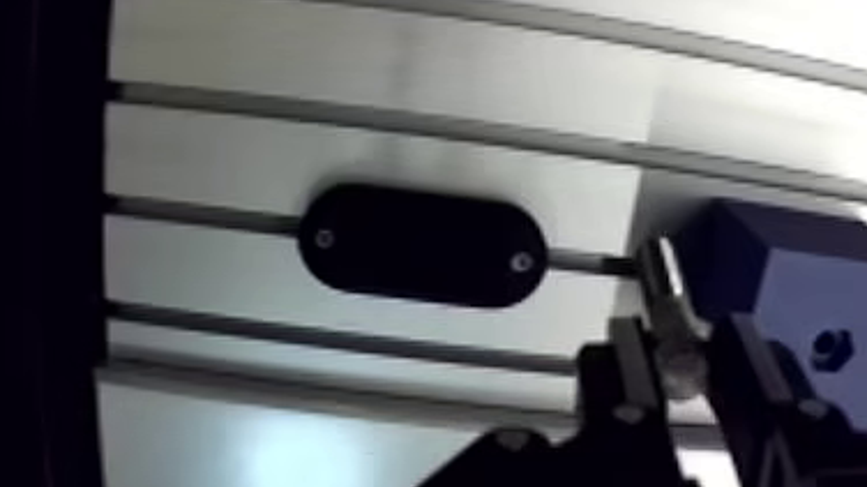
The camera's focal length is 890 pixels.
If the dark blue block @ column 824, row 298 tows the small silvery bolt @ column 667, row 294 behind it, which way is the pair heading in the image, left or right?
right
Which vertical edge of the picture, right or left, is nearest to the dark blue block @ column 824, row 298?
right
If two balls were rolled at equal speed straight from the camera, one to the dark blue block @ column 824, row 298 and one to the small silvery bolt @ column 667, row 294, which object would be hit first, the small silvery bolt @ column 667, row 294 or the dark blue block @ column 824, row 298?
the small silvery bolt
